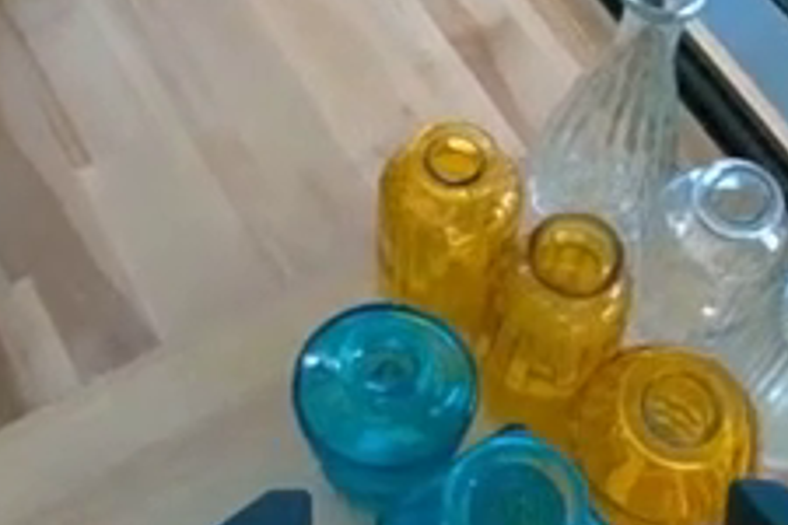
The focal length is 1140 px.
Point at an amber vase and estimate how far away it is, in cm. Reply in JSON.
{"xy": [558, 292], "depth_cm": 41.5}
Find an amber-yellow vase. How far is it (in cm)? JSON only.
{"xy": [660, 442], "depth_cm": 40.1}
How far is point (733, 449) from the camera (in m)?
0.406
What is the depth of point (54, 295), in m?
0.575
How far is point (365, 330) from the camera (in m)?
0.421
